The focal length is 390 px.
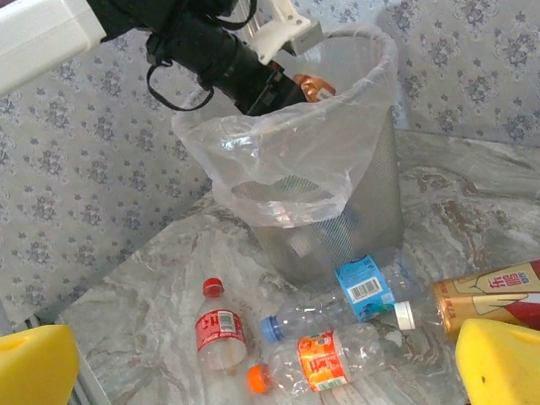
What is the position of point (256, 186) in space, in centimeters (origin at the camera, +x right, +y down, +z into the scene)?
(-1.5, -1.7, 41.8)

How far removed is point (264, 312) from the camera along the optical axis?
0.558m

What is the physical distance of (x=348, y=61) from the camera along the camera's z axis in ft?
1.735

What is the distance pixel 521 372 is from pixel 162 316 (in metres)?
0.608

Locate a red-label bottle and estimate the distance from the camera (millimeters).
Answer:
(220, 331), 480 millimeters

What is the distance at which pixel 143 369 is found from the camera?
55.1cm

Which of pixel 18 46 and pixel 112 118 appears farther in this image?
pixel 112 118

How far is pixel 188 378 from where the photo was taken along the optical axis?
1.687 ft

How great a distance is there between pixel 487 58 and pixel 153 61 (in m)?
0.504

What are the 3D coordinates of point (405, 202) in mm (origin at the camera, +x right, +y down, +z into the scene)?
(220, 0, 631)

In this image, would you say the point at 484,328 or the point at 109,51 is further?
the point at 109,51

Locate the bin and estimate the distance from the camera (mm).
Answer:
(371, 105), 380 mm

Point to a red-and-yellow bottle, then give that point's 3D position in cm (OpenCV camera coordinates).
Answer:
(509, 288), at (24.0, 8.6, 39.0)

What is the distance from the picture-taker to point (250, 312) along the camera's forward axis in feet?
1.857

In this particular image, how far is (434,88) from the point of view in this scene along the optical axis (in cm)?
68.5

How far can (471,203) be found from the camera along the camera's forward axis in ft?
1.908

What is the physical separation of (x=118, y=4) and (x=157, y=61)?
0.220 ft

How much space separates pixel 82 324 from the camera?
0.671 metres

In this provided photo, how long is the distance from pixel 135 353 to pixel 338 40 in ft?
1.777

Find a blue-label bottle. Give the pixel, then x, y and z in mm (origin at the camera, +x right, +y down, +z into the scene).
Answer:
(366, 286), at (111, 97, 450)

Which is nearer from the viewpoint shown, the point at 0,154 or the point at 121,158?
the point at 0,154

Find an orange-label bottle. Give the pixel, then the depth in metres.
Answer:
(326,360), 0.414 metres
